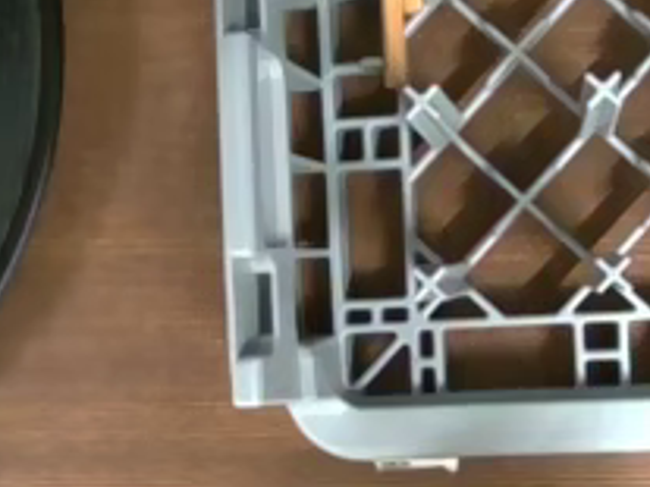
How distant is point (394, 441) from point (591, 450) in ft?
0.237

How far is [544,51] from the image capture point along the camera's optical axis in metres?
0.374

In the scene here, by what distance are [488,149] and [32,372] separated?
0.205m

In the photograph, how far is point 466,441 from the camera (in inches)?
14.55

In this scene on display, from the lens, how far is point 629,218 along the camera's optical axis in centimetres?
36.5

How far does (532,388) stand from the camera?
374mm

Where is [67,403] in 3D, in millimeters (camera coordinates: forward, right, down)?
(424, -102, 65)

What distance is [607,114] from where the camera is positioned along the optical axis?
35.4 centimetres

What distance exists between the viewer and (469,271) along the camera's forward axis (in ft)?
1.238

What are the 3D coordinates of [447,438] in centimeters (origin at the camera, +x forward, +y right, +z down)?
(37.1, 4.6, 7.1)

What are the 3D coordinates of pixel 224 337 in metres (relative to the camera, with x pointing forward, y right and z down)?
(0.410, -0.038, 0.037)

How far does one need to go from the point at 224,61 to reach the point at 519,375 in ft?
0.521

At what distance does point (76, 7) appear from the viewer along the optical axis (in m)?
0.425

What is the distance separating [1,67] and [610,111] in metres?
0.244

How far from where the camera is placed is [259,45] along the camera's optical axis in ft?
1.064

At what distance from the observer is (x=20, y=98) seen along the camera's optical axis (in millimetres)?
426

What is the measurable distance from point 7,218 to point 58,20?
82 millimetres
